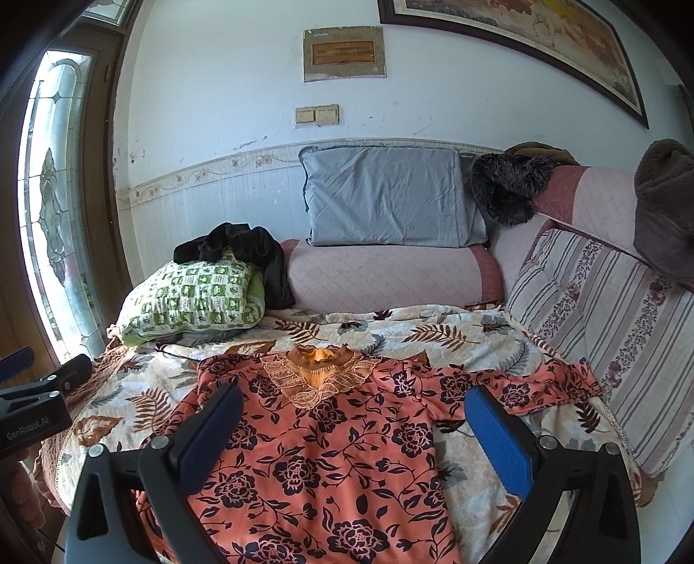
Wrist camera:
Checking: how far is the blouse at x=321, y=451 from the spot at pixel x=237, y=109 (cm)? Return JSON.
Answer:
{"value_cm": 120.6}
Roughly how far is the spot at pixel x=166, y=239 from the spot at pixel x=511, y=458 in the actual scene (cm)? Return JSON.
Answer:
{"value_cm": 140.9}
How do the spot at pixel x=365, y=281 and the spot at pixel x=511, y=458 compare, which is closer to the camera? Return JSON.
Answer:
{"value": "spot at pixel x=511, y=458"}
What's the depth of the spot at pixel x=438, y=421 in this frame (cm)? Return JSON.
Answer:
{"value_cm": 44.5}
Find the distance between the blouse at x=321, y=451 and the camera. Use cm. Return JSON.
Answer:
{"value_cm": 39.4}
